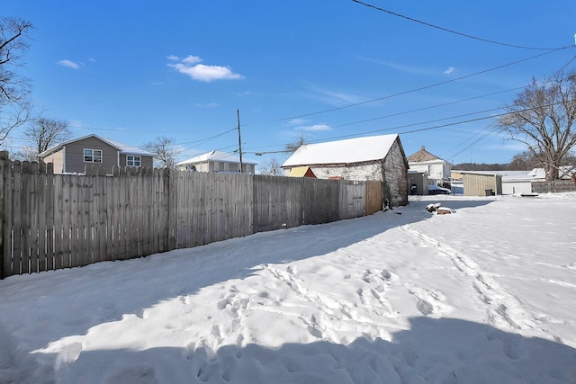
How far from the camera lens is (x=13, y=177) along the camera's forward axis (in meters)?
4.41

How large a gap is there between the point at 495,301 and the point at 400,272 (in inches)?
58.0

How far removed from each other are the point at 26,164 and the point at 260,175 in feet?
17.6

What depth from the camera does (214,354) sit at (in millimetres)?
2582

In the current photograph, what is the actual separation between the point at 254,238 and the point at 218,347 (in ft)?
18.0

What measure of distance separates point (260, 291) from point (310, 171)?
1786 centimetres

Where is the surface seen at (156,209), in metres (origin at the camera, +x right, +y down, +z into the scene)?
(-2.65, 0.34, 6.16)

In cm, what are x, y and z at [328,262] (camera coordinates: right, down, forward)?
(76, 130, 566)

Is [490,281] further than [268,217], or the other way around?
[268,217]

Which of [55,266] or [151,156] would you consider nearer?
[55,266]

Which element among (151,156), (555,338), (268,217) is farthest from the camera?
(151,156)

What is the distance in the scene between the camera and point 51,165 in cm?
480

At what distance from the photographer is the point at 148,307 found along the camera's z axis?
3.50 metres

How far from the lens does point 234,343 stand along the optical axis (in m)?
2.74

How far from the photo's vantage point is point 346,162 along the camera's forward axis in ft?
73.3

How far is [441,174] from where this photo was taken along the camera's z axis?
54875 mm

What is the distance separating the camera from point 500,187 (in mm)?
38656

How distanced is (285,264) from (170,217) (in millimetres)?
2697

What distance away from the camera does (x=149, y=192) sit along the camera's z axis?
6.09 metres

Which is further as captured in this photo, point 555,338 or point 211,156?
point 211,156

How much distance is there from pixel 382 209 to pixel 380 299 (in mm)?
15346

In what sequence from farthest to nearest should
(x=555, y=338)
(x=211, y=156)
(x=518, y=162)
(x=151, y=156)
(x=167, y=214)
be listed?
1. (x=518, y=162)
2. (x=211, y=156)
3. (x=151, y=156)
4. (x=167, y=214)
5. (x=555, y=338)

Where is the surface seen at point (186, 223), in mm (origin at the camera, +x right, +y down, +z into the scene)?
(-2220, 691, 6711)
